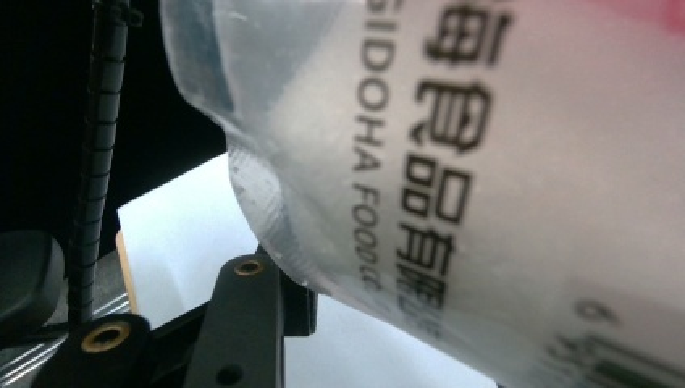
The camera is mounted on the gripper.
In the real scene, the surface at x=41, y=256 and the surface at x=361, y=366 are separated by 20.1 cm, point to point.
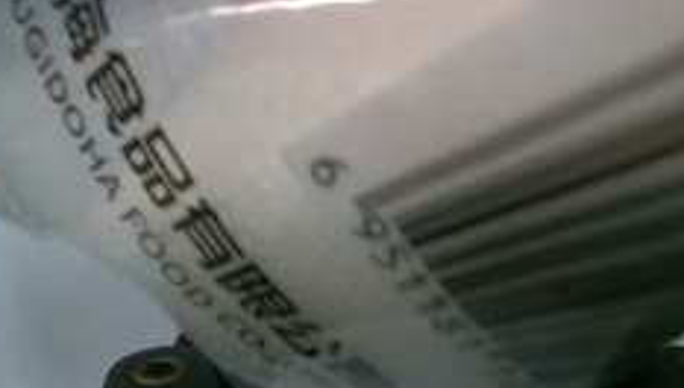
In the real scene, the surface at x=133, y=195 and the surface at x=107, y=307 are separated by 17.6 cm, point to point.
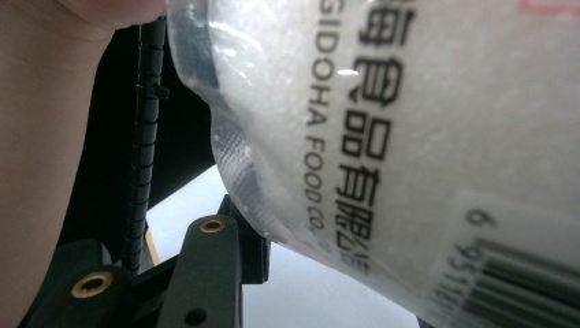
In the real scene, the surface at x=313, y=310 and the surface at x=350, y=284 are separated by 3.4 cm, point to point.
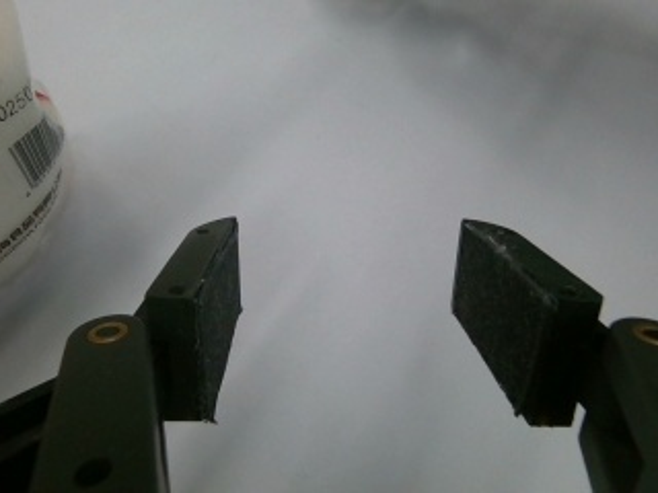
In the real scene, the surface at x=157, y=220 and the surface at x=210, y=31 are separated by 11.0 cm, point to point.
